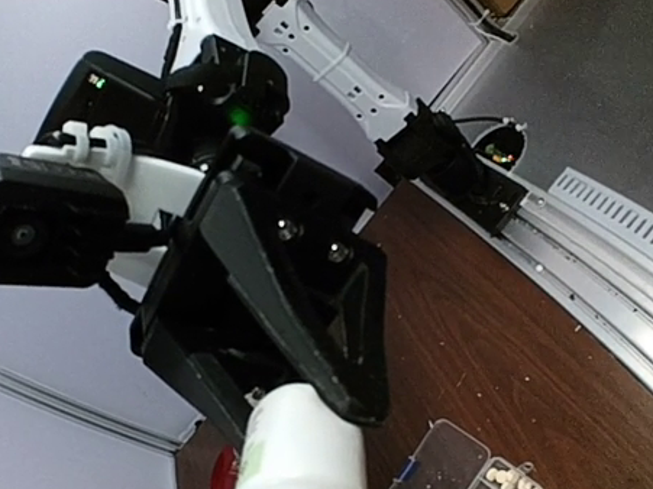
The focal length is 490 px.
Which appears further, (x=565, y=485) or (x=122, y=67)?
(x=565, y=485)

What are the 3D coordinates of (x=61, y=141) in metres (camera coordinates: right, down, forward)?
(-0.084, -0.035, 0.139)

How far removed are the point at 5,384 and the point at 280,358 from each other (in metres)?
0.869

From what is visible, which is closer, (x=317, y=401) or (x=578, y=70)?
(x=317, y=401)

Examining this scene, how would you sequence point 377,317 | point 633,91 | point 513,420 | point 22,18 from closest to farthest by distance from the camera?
point 377,317
point 513,420
point 633,91
point 22,18

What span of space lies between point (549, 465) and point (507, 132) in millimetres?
428

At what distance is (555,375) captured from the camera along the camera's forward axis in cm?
40.8

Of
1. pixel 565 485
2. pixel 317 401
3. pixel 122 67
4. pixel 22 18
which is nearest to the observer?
pixel 317 401

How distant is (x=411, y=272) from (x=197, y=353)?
0.514 m

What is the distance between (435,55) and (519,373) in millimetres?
546

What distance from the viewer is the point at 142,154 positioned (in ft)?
0.534

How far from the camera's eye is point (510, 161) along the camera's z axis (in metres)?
0.594

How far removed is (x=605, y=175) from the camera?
0.467 meters

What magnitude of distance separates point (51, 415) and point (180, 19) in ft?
2.651

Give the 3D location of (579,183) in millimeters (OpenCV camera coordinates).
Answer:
(281, -73, 491)

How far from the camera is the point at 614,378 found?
360mm

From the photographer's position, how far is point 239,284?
0.137 metres

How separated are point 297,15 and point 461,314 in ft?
1.211

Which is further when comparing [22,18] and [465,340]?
[22,18]

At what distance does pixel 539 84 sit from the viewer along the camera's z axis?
2.020 ft

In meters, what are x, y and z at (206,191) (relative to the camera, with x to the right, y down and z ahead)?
(-0.042, -0.019, 0.168)

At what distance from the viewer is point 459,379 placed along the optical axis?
1.613ft

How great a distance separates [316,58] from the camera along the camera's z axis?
0.492m
